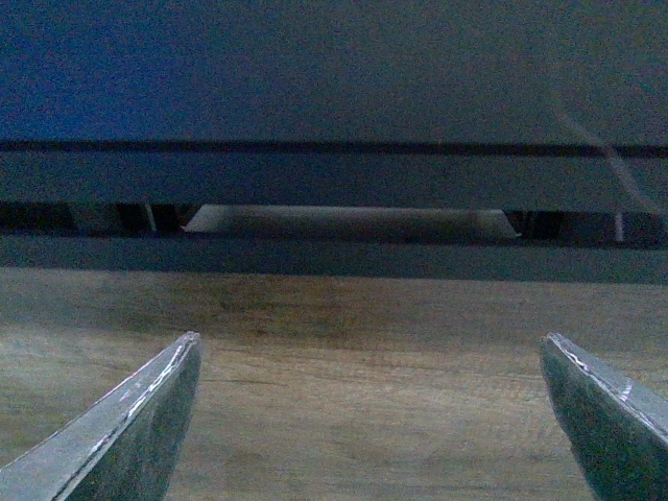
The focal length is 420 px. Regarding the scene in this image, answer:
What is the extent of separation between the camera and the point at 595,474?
0.271 ft

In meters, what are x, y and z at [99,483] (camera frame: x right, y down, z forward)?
(-0.037, 0.036, 0.064)

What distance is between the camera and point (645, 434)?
0.070m

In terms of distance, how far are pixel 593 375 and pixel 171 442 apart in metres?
0.087

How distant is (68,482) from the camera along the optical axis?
2.30 inches

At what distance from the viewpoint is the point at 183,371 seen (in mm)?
88

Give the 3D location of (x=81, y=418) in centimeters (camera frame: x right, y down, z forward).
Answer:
(-4.3, 2.8, 7.0)

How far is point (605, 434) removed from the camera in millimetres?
79

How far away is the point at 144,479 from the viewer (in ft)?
0.250

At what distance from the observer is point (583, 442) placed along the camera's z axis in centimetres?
8.5

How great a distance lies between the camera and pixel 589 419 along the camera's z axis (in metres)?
0.084

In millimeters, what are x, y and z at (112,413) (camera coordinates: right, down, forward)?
(-38, 27, 71)

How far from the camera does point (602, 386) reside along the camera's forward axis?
3.12 inches
